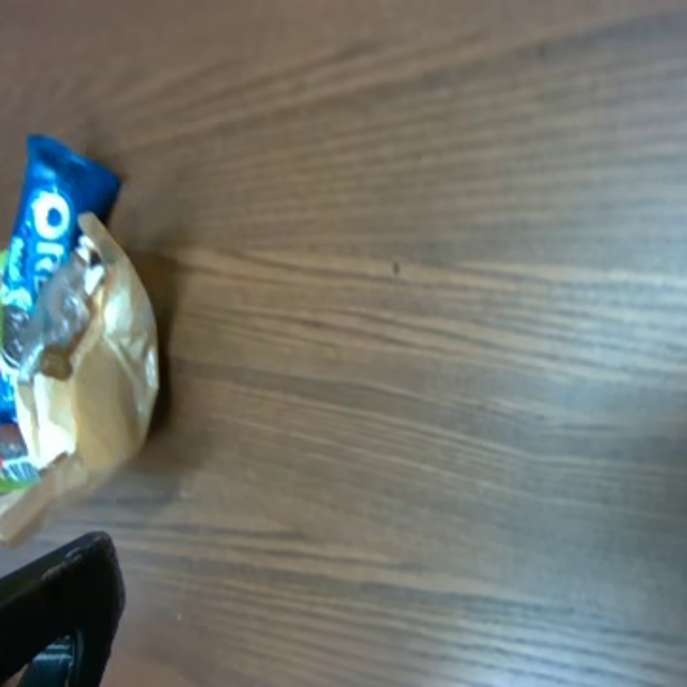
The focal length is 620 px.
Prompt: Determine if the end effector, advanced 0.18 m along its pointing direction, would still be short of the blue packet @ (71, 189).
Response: yes

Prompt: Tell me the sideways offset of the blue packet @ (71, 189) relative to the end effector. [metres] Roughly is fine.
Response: It's 0.23 m to the left.

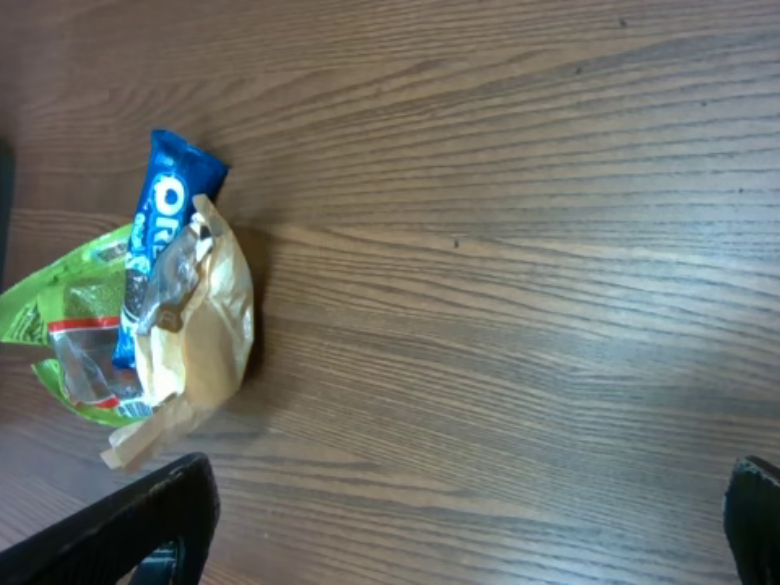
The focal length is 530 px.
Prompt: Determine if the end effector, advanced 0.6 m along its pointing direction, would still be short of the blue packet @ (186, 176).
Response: no

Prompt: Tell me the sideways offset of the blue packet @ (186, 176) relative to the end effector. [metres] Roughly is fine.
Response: It's 0.23 m to the left.

